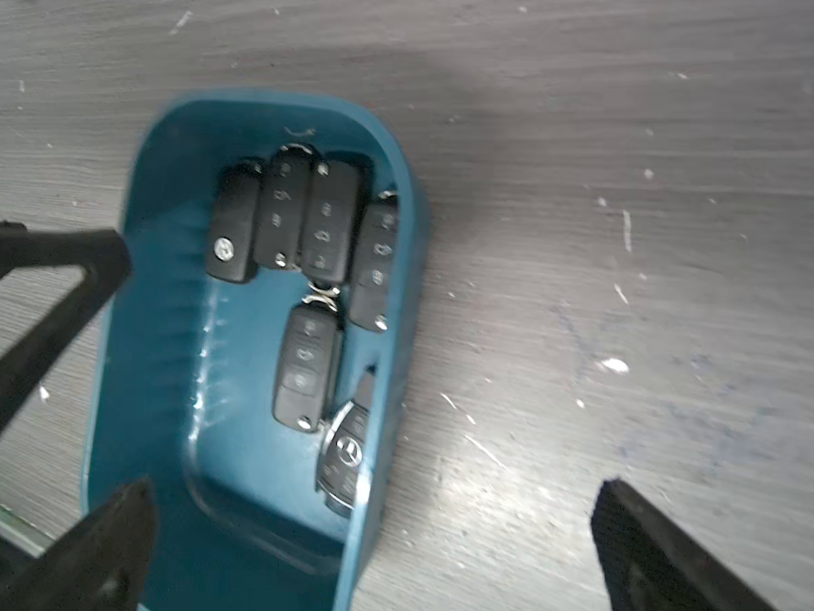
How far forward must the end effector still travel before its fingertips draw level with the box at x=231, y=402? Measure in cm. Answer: ~15.1 cm
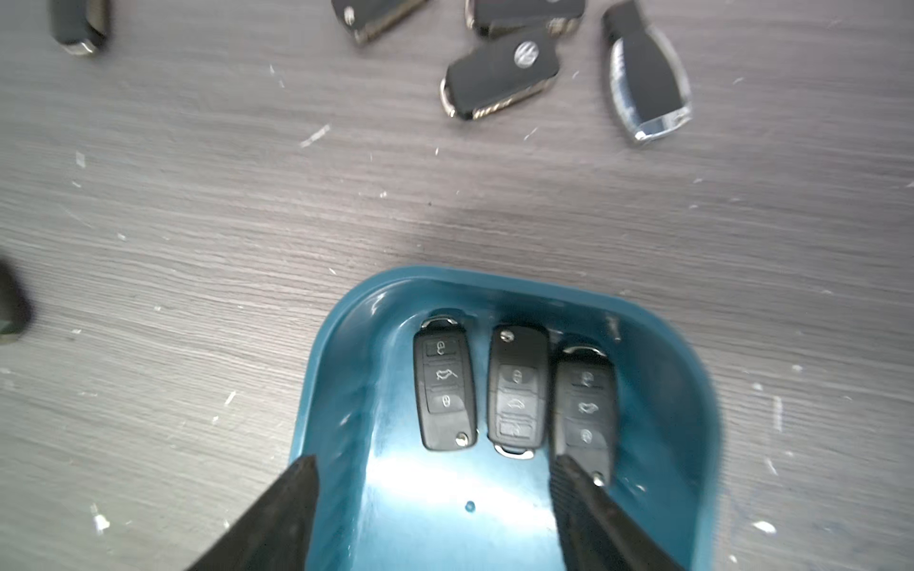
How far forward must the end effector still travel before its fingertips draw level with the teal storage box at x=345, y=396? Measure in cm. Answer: ~6.3 cm
